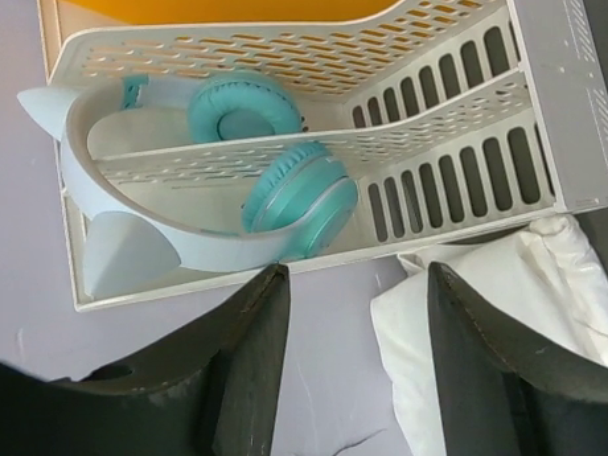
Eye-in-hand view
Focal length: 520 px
How far does the hand need to go straight ahead to be even with the white lattice basket at pixel (459, 101)? 17.7 cm
How big is the sideways gap from the hand to the white lattice basket at pixel (459, 101), and which way? right: 6.4 cm
